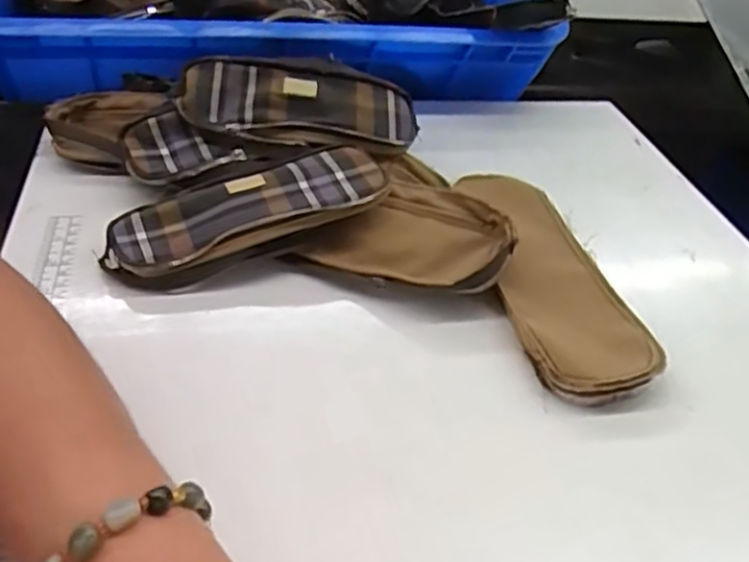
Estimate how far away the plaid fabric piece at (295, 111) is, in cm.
52.7
